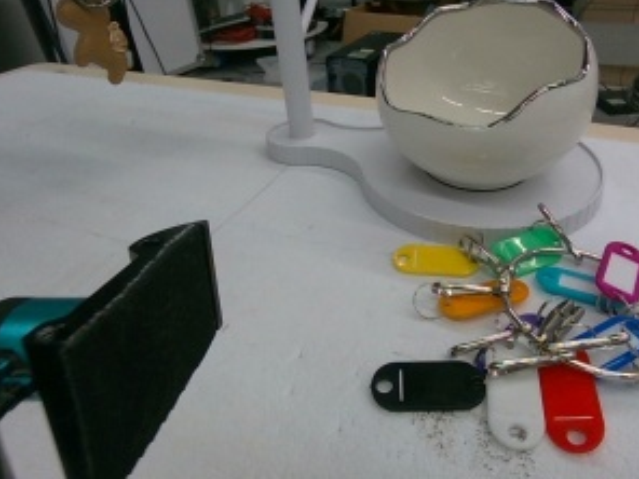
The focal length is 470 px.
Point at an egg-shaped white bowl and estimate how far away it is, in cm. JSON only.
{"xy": [488, 74], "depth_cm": 33.2}
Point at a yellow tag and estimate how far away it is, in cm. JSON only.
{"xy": [437, 259], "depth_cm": 26.3}
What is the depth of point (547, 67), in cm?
30.1
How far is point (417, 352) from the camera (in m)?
0.21
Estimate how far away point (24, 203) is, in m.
0.33
